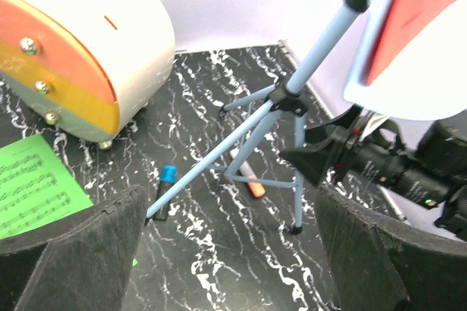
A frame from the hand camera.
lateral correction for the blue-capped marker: left
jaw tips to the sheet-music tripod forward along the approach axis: 8.1 inches
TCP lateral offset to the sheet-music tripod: right: 2.7 inches
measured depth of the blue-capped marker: 21.1 inches
